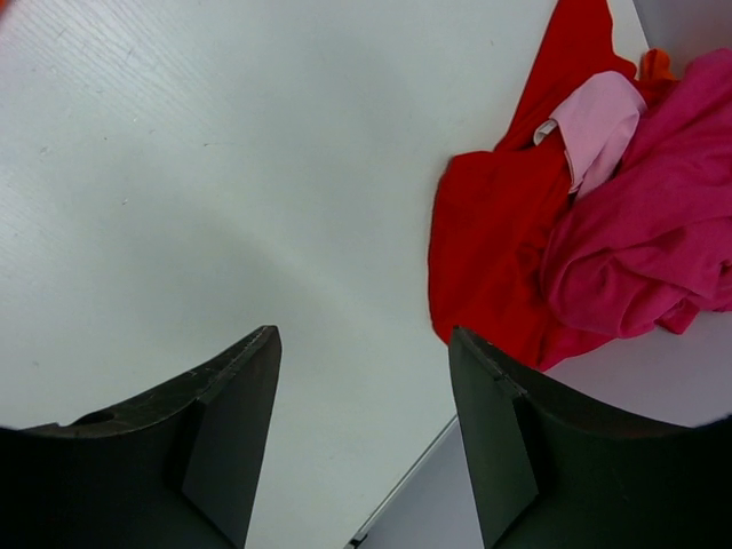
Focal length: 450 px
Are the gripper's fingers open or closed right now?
The gripper is open, with a wide gap between its two fingers.
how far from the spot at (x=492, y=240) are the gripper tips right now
290 mm
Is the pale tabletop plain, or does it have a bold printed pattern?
Plain, with small specks
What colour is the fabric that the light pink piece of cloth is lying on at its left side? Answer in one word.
Red
